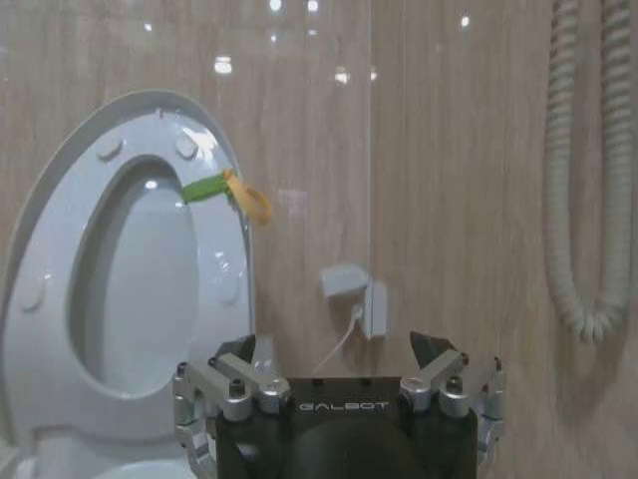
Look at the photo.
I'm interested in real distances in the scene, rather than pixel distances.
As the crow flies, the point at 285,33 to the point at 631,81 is 80cm.
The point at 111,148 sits 55cm from the camera.
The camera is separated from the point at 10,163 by 77cm.
